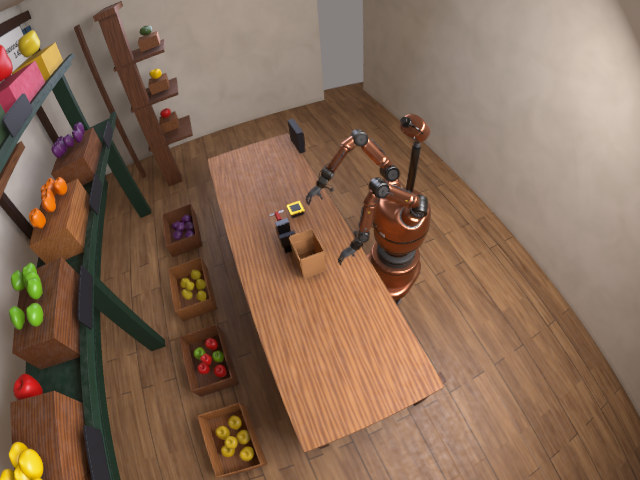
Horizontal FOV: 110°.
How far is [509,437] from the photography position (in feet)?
6.528

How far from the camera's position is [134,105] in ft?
10.067

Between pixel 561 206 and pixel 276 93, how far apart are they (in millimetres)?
4121

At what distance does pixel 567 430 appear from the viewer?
6.256ft

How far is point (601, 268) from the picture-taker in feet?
6.996

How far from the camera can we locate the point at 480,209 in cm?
344.3

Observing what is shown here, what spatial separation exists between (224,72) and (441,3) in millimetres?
2981

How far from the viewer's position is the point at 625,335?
1.950m

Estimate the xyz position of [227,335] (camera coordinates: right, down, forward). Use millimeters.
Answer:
(-809, 835, 2747)

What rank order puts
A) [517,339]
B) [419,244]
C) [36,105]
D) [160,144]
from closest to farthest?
1. [36,105]
2. [419,244]
3. [517,339]
4. [160,144]

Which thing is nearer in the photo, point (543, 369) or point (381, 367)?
point (381, 367)

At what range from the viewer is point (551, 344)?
7.896 ft

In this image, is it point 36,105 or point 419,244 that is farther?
point 419,244

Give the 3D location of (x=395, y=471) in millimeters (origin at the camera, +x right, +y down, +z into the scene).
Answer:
(550, 1685, 1967)

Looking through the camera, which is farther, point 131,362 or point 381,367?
point 131,362

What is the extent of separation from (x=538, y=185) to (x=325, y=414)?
267.9cm

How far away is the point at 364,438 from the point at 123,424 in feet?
6.710

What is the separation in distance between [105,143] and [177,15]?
88.51 inches

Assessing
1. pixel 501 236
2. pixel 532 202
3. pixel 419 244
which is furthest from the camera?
pixel 501 236

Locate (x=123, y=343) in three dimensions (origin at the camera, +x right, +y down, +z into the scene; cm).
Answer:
(-189.7, 99.9, 271.2)

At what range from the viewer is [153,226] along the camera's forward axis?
3.626 m

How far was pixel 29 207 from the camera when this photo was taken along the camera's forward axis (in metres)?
2.303

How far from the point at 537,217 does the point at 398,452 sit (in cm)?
246.8
